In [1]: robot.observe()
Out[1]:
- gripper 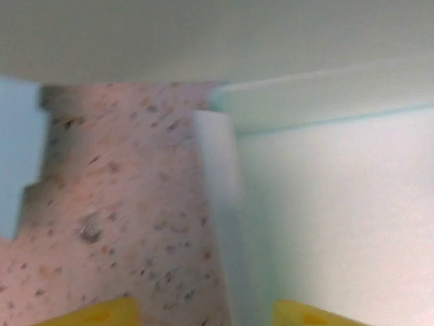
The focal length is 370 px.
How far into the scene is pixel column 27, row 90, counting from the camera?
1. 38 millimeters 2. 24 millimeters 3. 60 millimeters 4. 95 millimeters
4.
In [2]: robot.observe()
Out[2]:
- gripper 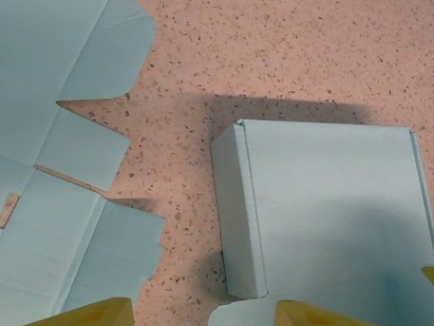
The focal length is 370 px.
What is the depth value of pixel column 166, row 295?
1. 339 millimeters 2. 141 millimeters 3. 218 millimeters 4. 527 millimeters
3.
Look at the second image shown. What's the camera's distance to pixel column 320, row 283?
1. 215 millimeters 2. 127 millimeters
1.
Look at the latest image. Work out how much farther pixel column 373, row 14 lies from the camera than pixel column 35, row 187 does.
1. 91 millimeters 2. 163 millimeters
2.
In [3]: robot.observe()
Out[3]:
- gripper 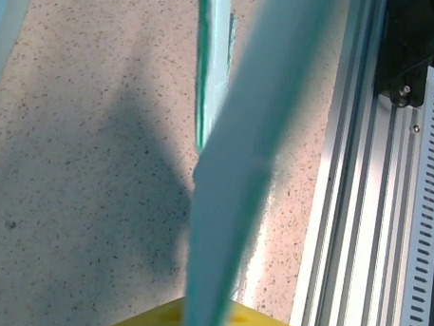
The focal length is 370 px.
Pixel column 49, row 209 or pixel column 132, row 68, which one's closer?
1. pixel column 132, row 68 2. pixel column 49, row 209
2.
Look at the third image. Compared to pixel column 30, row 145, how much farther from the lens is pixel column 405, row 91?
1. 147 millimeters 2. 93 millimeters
1.
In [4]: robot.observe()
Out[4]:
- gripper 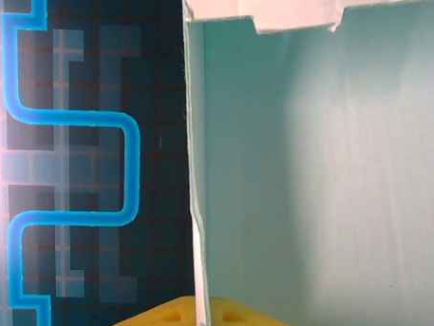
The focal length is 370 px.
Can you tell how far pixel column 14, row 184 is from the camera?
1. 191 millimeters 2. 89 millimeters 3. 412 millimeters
3.
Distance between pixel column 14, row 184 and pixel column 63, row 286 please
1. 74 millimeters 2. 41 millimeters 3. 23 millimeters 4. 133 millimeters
4.
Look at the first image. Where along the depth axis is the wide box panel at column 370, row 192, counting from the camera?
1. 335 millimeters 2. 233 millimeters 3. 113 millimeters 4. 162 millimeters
3.
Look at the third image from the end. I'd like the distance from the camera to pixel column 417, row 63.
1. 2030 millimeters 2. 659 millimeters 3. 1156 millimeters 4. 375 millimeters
4.
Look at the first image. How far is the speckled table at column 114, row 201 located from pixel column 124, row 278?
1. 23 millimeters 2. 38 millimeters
1.
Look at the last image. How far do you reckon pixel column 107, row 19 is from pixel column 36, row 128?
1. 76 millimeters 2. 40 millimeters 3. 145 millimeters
3.
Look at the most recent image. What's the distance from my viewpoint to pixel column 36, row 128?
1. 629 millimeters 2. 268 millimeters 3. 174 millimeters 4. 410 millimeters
4.
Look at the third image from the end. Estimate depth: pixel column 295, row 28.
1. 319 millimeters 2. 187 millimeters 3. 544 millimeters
1.
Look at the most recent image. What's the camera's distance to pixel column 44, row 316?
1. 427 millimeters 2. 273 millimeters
1.
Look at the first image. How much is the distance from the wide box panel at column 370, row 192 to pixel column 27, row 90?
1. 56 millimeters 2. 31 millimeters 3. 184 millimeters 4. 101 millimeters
4.
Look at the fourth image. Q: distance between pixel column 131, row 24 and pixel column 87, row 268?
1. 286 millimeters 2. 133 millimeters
1.
